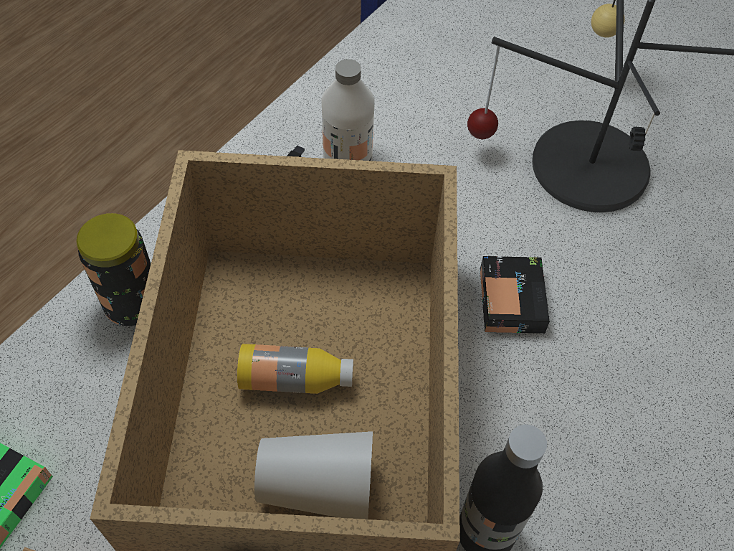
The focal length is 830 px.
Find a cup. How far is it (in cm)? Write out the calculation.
Position in the image: (316, 473)
Edge pixels: (255, 469), (370, 475)
Size in the image = √((370 - 255)² + (475 - 469)²) = 115 px
True size ≈ 11.1 cm
Distance = focal length × true size / size in the image = 830 × 11.1 / 115 = 80.1 cm
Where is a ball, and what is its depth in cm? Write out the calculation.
Position in the image: (482, 123)
Edge pixels: (467, 123), (497, 123)
Size in the image = 497 - 467 = 30 px
True size ≈ 3.8 cm
Distance = focal length × true size / size in the image = 830 × 3.8 / 30 = 105.1 cm
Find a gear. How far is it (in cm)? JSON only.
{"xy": [636, 138], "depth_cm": 86.6}
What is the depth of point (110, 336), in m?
0.964
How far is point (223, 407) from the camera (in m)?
0.914
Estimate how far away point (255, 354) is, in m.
0.896
